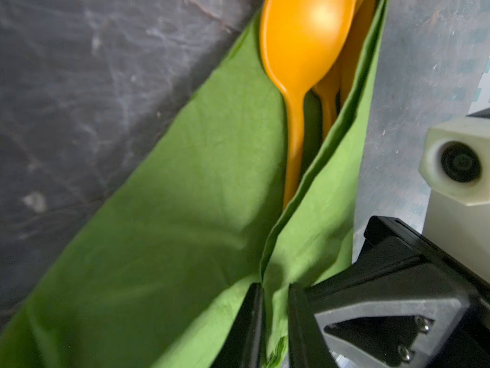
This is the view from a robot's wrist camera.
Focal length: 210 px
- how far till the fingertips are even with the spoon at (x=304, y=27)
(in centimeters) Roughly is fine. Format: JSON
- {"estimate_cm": 3}
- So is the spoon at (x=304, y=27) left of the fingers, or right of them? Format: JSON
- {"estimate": "right"}
